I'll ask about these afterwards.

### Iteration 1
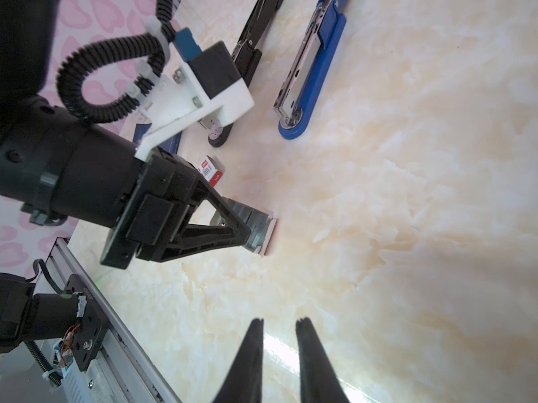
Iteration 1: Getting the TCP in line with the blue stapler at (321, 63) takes 2 inches right and 4 inches up.

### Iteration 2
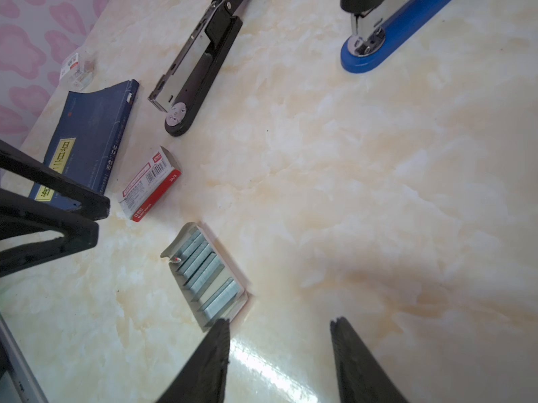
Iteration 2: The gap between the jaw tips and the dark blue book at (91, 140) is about 14 inches.
